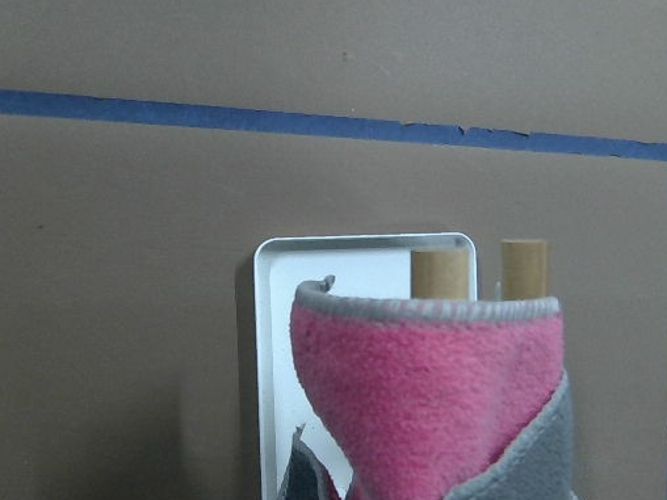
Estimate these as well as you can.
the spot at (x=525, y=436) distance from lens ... 13.5 centimetres
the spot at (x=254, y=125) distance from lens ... 27.8 centimetres
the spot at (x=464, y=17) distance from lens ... 29.9 centimetres
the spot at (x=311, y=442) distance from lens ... 28.4 centimetres
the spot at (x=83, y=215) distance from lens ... 26.3 centimetres
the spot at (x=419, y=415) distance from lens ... 12.8 centimetres
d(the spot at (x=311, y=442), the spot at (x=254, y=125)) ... 14.8 centimetres
